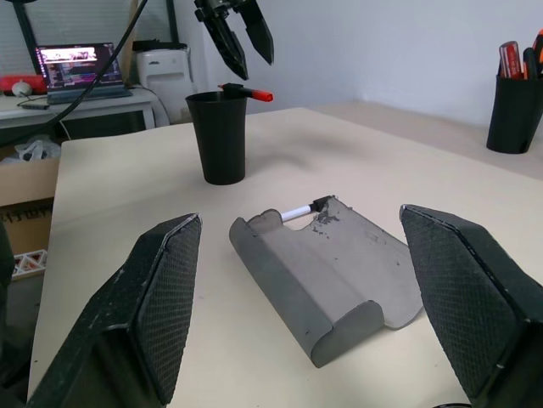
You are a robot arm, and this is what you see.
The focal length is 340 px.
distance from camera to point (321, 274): 11 inches.
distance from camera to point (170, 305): 3 inches.
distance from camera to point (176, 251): 3 inches.
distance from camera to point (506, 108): 21 inches.
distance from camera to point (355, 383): 8 inches.
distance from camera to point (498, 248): 3 inches.
